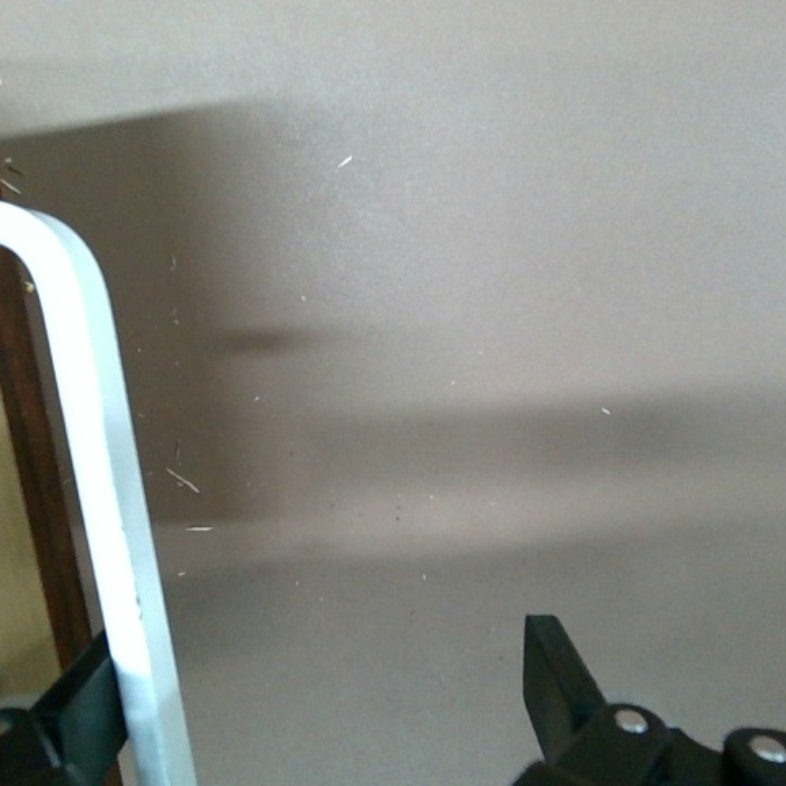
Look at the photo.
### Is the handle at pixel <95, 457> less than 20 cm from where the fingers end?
Yes.

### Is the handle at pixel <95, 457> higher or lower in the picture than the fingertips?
Higher.

